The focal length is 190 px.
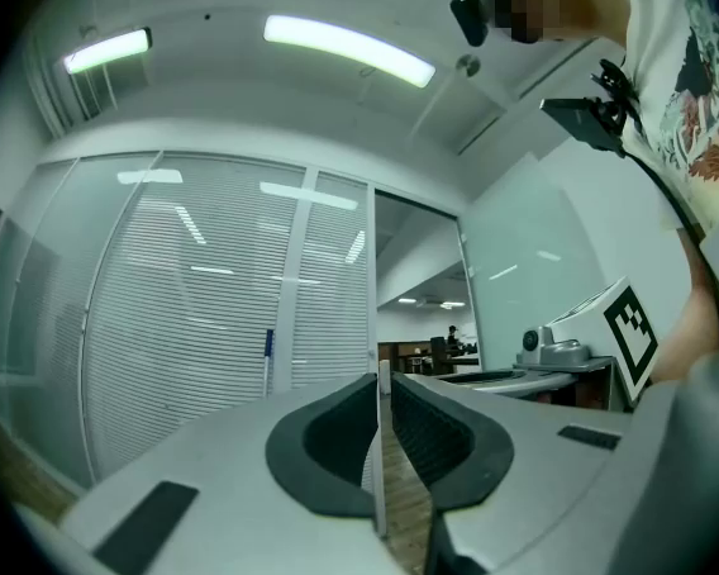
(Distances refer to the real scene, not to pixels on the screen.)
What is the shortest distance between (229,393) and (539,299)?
183.1 cm

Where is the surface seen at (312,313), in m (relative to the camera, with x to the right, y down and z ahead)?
(-0.253, 0.139, 1.012)

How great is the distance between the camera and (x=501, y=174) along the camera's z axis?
60.36 inches

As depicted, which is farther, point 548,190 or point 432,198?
point 432,198

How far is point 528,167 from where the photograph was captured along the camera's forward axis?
928 mm

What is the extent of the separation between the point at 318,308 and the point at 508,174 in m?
1.73

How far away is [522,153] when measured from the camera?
4.177 ft

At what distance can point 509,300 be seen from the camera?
113.8cm

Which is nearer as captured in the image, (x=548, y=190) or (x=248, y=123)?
(x=548, y=190)

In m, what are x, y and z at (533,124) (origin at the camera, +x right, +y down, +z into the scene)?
(1.728, -1.671, 1.073)

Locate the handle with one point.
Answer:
(270,341)

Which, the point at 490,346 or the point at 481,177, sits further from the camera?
the point at 481,177

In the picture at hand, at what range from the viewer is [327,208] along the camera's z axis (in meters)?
1.23

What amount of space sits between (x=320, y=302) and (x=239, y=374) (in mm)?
545

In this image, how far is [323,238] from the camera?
45.51 inches

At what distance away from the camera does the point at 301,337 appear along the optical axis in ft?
3.15

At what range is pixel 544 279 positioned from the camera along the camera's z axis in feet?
2.93

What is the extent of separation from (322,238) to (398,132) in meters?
1.78
